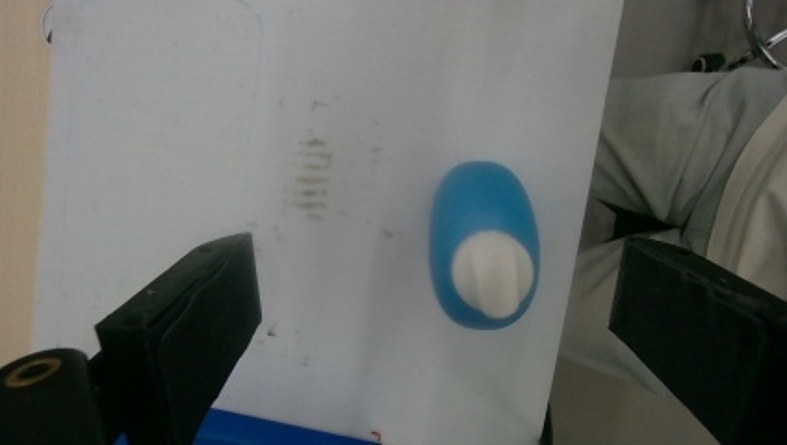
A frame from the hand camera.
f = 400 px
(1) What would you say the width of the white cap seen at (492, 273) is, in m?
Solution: 0.033 metres
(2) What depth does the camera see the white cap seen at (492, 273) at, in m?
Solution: 0.162 metres
